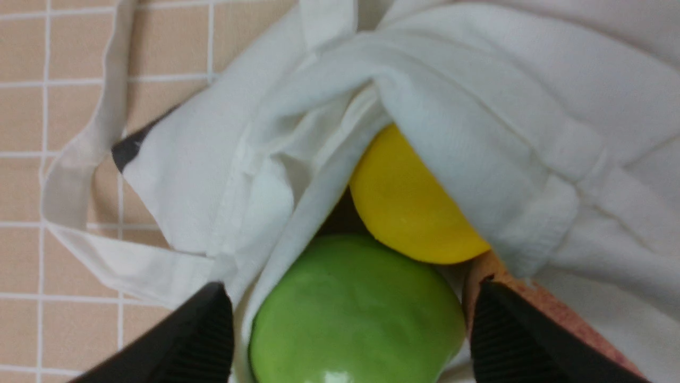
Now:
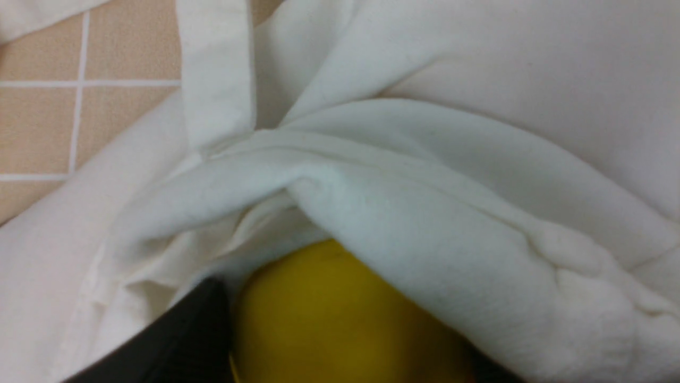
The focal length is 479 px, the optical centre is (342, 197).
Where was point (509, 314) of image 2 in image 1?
moved
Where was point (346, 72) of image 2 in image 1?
out of view
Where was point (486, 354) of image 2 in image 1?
on the gripper
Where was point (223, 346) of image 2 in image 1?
on the gripper
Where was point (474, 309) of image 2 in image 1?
moved
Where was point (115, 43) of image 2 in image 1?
out of view
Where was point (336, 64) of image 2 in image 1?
out of view
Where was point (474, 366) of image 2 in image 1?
on the gripper
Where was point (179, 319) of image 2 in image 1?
on the gripper
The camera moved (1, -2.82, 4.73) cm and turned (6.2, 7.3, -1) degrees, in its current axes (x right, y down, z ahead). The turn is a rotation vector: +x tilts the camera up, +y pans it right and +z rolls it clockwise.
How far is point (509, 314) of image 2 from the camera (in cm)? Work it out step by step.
In image 1: it moved, so can't triangulate
Depth ≈ 8.9 cm
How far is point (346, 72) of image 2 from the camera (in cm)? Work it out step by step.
In image 1: out of view, so can't triangulate
Depth ≈ 15.1 cm
